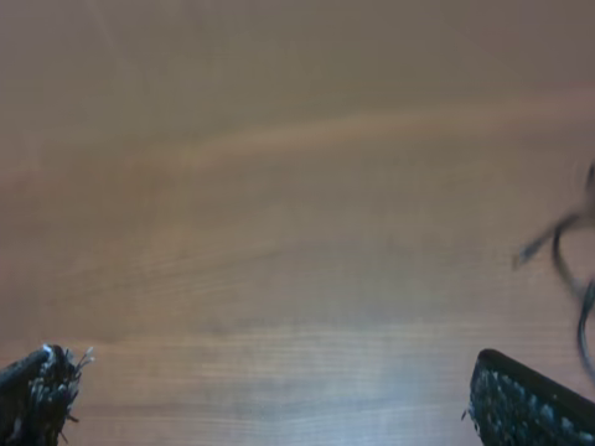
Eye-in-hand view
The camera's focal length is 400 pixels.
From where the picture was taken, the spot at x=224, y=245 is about 534 millimetres away.
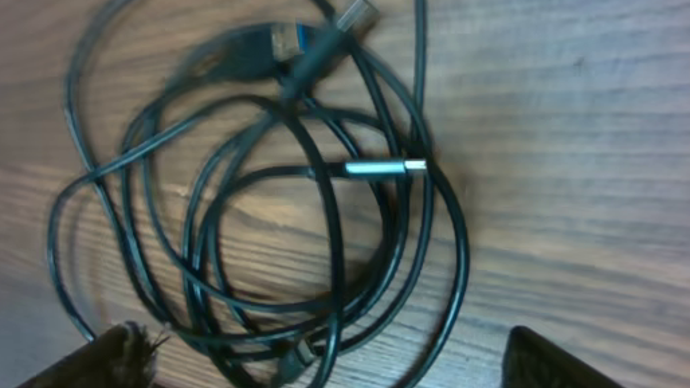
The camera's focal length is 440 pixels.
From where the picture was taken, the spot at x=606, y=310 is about 167 millimetres away.
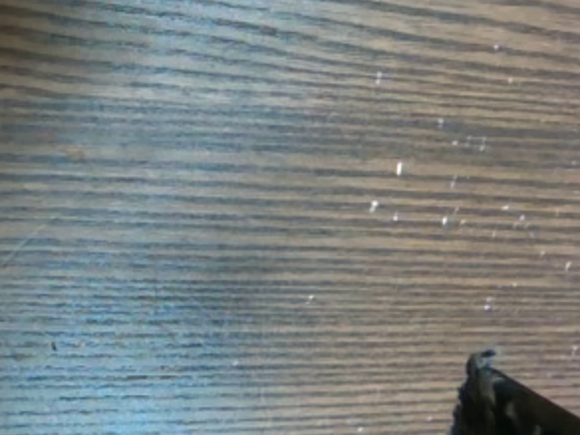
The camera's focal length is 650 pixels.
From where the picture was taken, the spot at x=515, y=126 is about 168 millimetres away.
